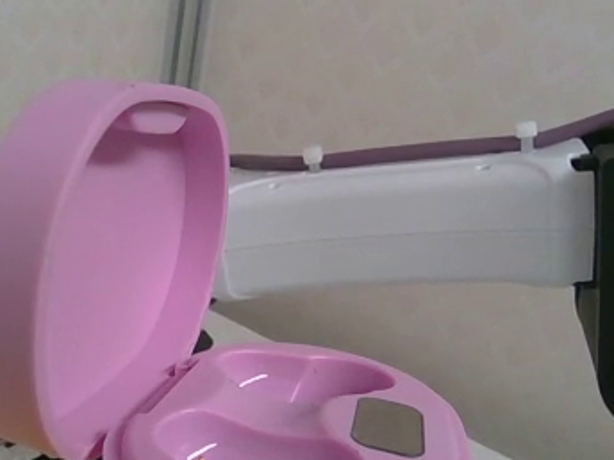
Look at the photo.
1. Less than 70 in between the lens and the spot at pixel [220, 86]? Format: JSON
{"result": true}
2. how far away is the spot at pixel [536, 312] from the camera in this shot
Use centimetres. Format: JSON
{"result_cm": 73.9}
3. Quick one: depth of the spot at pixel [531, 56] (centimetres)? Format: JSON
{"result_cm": 69.2}
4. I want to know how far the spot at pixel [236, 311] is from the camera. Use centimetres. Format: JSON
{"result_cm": 93.6}
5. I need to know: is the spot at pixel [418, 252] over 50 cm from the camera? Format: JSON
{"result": false}
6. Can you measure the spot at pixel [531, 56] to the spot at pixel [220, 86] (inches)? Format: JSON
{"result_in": 14.4}
